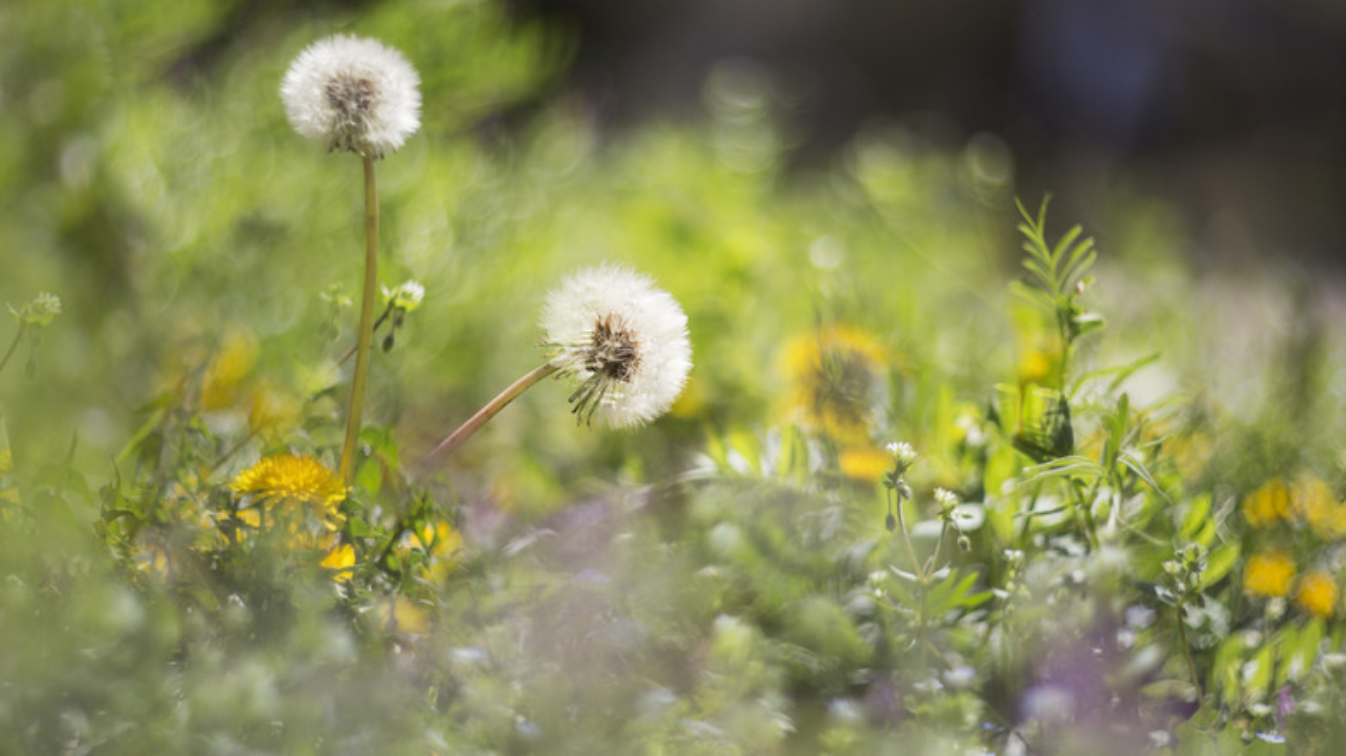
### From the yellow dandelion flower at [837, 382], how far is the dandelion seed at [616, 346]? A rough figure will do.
6 inches

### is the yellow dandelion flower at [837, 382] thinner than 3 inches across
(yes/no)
yes

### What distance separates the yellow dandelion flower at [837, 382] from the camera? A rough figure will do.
18 inches

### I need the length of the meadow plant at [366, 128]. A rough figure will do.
4 inches

